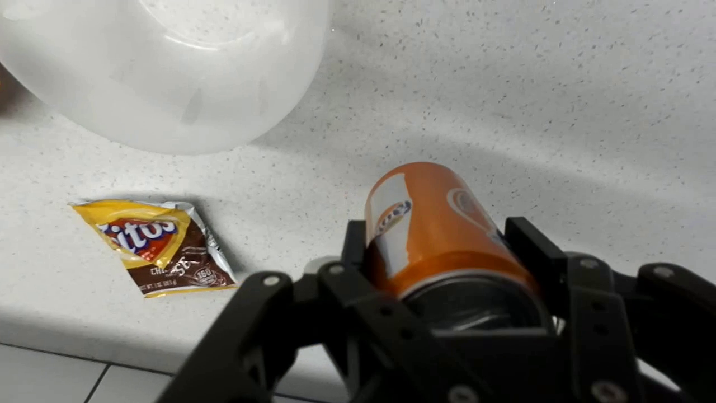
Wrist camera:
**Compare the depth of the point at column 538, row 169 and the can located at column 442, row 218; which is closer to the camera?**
can located at column 442, row 218

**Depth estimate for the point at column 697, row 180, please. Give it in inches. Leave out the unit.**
14.0

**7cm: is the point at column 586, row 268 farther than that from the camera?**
yes

